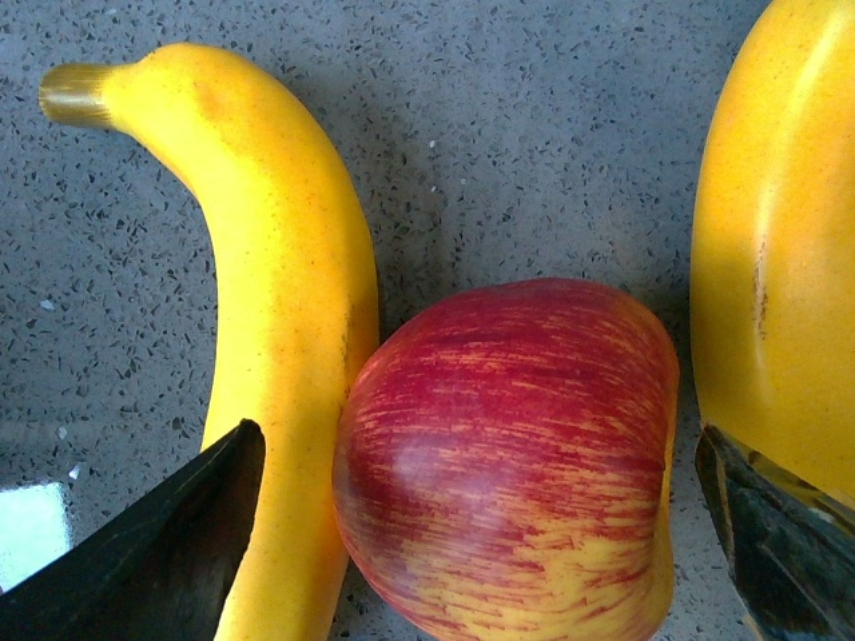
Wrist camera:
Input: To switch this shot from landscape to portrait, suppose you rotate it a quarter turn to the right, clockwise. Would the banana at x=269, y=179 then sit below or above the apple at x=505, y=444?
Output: above
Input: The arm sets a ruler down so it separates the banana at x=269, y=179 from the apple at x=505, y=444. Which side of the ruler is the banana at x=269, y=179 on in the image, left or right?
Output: left
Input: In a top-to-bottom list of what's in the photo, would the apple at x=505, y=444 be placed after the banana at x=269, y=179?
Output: yes
